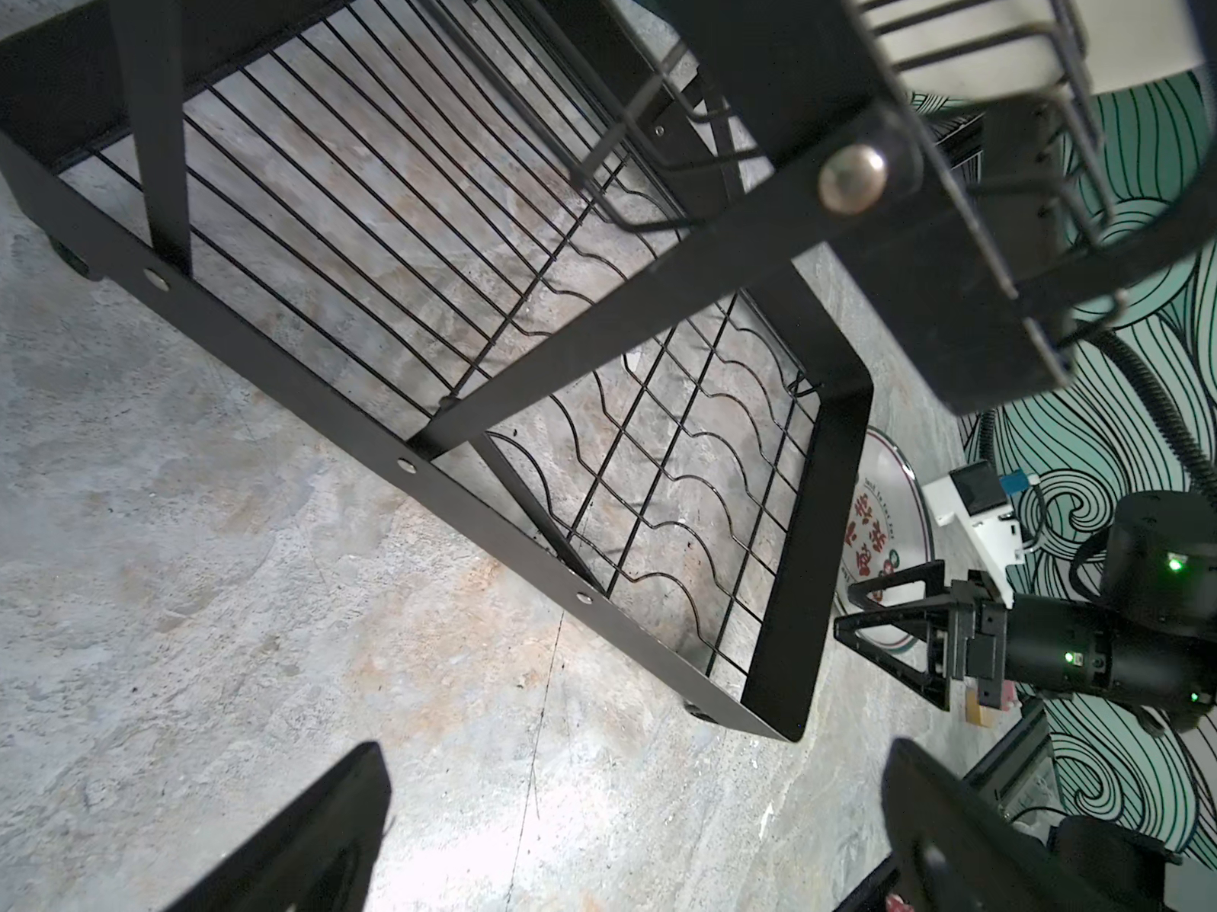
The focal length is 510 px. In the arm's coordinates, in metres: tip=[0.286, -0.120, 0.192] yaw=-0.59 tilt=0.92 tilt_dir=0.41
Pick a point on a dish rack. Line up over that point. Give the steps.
Dish rack: pixel (429, 202)
Going straight down, the gripper lands at: (400, 678)
Error right in the picture ≈ -0.013 m (measured parallel to the ground, though from here the point appears right of the landing spot)
Error up in the picture ≈ 0.231 m
Picture right, in the arm's axes = (cos(yaw), sin(yaw)) = (cos(-0.59), sin(-0.59)) = (0.831, -0.556)
Picture up, in the arm's axes = (-sin(yaw), cos(yaw)) = (0.556, 0.831)
Move = error right * picture right + error up * picture up = -0.013 * (0.831, -0.556) + 0.231 * (0.556, 0.831) = (0.118, 0.199) m
New position = tip + move = (0.286, -0.120) + (0.118, 0.199) = (0.404, 0.079) m
Length of the move = sqrt(0.118^2 + 0.199^2) = 0.231 m
Lined up already (within 0.02 m)? 0.231 >= 0.02, so no
